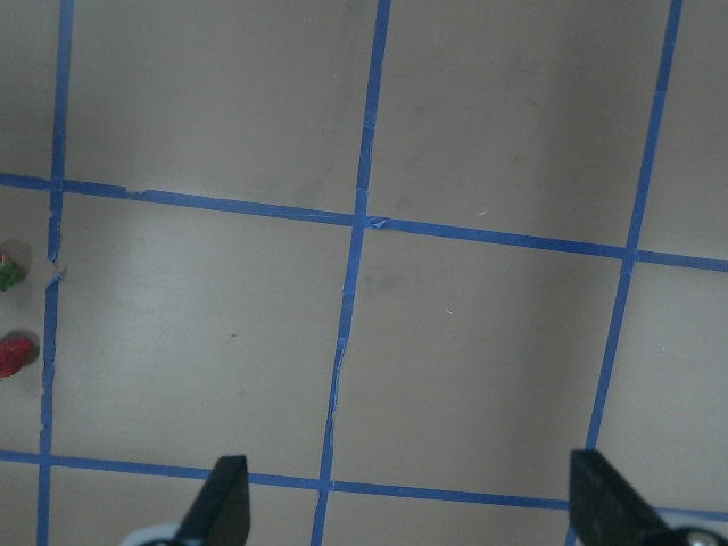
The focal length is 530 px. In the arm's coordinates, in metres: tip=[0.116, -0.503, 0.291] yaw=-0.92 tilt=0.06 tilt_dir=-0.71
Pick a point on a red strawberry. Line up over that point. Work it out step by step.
Red strawberry: pixel (16, 352)
Going straight down, the gripper lands at: (362, 311)
Offset right in the image ≈ -0.280 m
Offset up in the image ≈ -0.023 m
Image right, in the arm's axes = (cos(yaw), sin(yaw)) = (cos(-0.92), sin(-0.92)) = (0.606, -0.796)
Image up, in the arm's axes = (-sin(yaw), cos(yaw)) = (0.796, 0.606)
Move = offset right * image right + offset up * image up = -0.280 * (0.606, -0.796) + (-0.023) * (0.796, 0.606) = (-0.188, 0.209) m
New position = tip + move = (0.116, -0.503) + (-0.188, 0.209) = (-0.072, -0.294) m
Length of the move = sqrt((-0.188)^2 + 0.209^2) = 0.281 m
Lined up before moving (within 0.02 m)? 0.281 >= 0.02, so no
